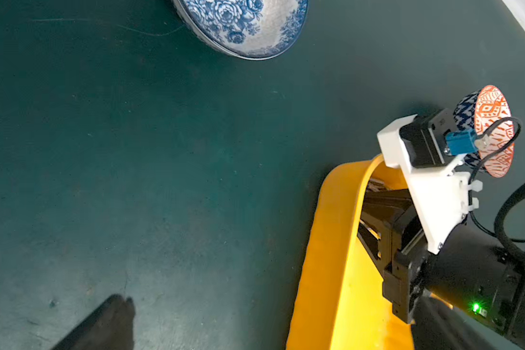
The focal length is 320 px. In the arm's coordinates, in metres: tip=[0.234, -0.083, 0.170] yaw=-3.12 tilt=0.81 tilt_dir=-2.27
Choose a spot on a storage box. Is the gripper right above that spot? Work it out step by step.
Storage box: at (336, 303)
Going straight down, the gripper lands at: (145, 234)
Offset right in the image ~ 0.122 m
Offset up in the image ~ -0.050 m
Image right, in the arm's axes = (cos(yaw), sin(yaw)) = (cos(-3.12), sin(-3.12)) = (-1.000, -0.022)
Image up, in the arm's axes = (-sin(yaw), cos(yaw)) = (0.022, -1.000)
Move = offset right * image right + offset up * image up = 0.122 * (-1.000, -0.022) + (-0.050) * (0.022, -1.000) = (-0.123, 0.047) m
Target = tip + move = (0.234, -0.083) + (-0.123, 0.047) = (0.111, -0.036) m
Length of the move = sqrt((-0.123)**2 + 0.047**2) = 0.132 m
Lined up (within 0.02 m)? 0.132 >= 0.02, so no
